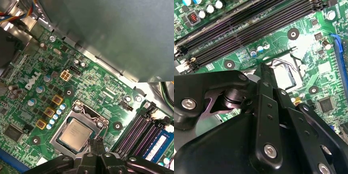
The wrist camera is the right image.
- estimated depth of the chip @ x=285, y=74: 0.18 metres.
- estimated depth of pixel x=242, y=117: 0.08 metres.
- estimated depth of pixel x=180, y=64: 0.16 metres.
- estimated depth of pixel x=283, y=105: 0.11 metres.
- estimated depth of pixel x=252, y=53: 0.16 metres.
- estimated depth of pixel x=273, y=57: 0.17 metres.
- pixel x=241, y=136 distance from lens: 0.07 metres.
